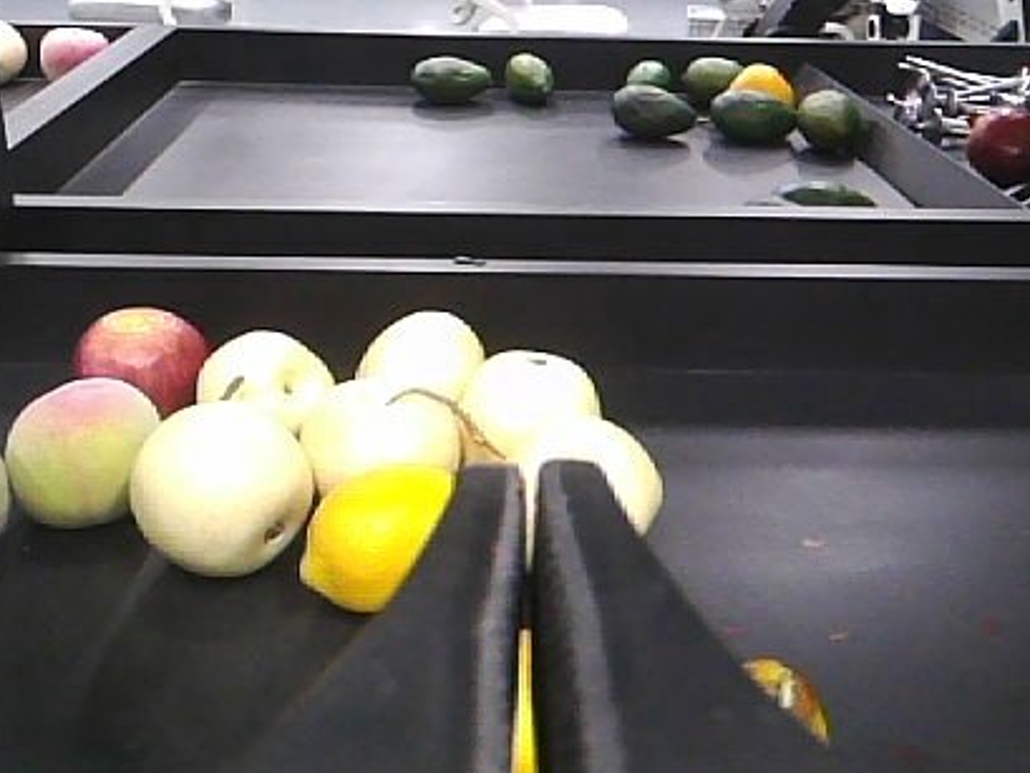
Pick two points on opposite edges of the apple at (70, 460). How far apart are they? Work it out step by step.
True span ≈ 7.9 cm
Opposite edges: (48, 525), (100, 377)
Span in pixels = √((100 - 48)² + (525 - 377)²) = 157 px
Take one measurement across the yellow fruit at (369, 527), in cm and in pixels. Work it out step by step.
True span ≈ 6.8 cm
Opposite edges: (329, 600), (404, 466)
Span in pixels = √((404 - 329)² + (600 - 466)²) = 154 px
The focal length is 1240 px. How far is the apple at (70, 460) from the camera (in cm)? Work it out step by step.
Depth = focal length × true span / span in pixels = 1240 × 7.9 / 157 = 62.4 cm
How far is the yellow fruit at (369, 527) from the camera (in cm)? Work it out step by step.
Depth = focal length × true span / span in pixels = 1240 × 6.8 / 154 = 54.8 cm
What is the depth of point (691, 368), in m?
0.847
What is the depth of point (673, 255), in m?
0.928
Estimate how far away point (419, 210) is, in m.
0.917
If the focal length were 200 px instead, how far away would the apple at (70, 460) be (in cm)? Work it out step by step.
Depth = focal length × true span / span in pixels = 200 × 7.9 / 157 = 10.1 cm
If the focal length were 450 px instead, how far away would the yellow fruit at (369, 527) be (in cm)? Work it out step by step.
Depth = focal length × true span / span in pixels = 450 × 6.8 / 154 = 19.9 cm
